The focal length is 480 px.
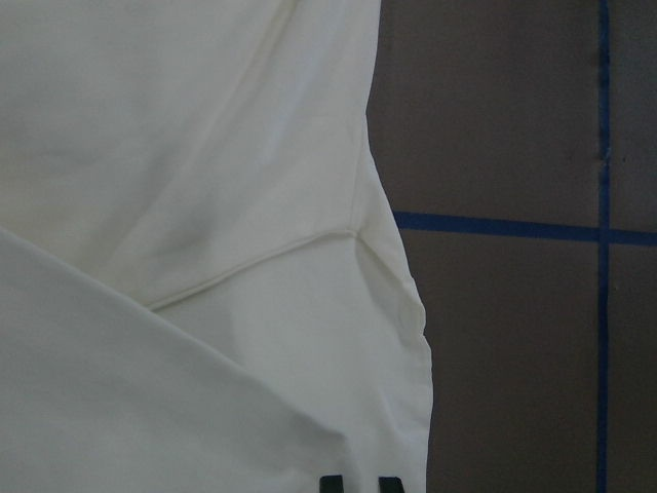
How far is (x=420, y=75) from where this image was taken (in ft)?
0.930

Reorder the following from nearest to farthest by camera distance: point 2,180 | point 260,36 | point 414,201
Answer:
point 2,180 → point 260,36 → point 414,201

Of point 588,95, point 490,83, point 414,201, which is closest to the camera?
point 414,201

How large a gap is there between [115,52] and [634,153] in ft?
1.165

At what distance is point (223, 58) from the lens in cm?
23.7

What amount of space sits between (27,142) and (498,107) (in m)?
0.262

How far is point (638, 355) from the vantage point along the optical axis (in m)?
0.348

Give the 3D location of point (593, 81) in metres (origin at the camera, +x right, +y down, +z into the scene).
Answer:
(0.190, -0.121, 0.342)

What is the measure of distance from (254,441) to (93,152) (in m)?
0.147

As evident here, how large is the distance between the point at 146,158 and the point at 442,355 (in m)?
0.193

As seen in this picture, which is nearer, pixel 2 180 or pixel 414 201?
pixel 2 180

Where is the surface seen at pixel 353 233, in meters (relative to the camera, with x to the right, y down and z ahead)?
(0.013, -0.009, 0.259)

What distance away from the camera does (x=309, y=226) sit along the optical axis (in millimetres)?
248

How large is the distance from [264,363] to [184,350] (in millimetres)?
47

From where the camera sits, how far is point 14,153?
19.9 cm

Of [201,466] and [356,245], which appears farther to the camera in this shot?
[356,245]

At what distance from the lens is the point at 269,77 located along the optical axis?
244 mm

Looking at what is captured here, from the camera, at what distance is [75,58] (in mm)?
211

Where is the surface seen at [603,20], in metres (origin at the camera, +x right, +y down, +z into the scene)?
(0.202, -0.169, 0.350)

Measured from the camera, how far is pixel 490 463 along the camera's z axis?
0.290 meters

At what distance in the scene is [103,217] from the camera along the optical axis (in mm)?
210

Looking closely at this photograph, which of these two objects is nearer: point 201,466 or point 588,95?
point 201,466

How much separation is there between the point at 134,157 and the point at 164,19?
6.9 centimetres
